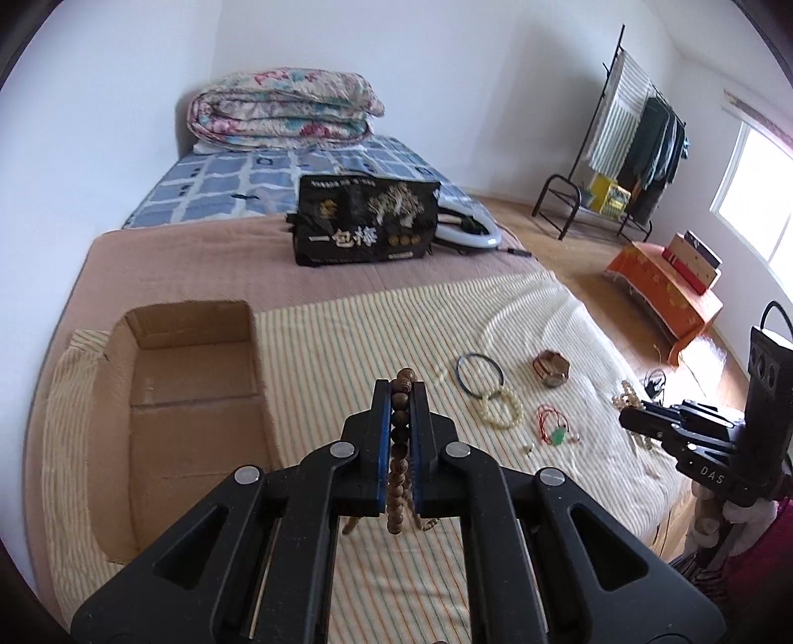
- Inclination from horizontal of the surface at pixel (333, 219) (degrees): 74
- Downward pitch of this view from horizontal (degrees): 43
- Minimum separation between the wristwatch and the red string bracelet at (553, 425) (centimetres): 3.5
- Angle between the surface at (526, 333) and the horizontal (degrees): 0
